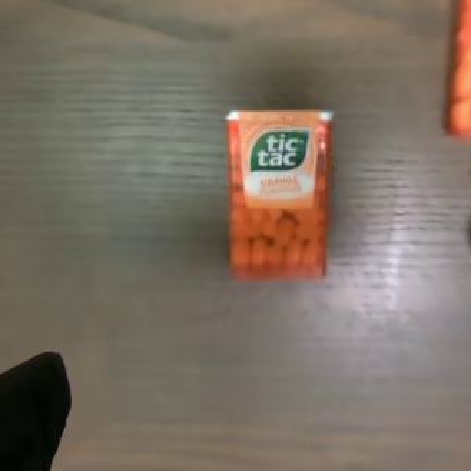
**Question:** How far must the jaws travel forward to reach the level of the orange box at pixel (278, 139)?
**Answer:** 9.1 centimeters

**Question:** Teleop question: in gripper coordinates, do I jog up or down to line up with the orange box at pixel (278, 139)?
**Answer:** up

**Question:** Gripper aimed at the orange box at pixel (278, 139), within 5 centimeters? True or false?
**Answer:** true

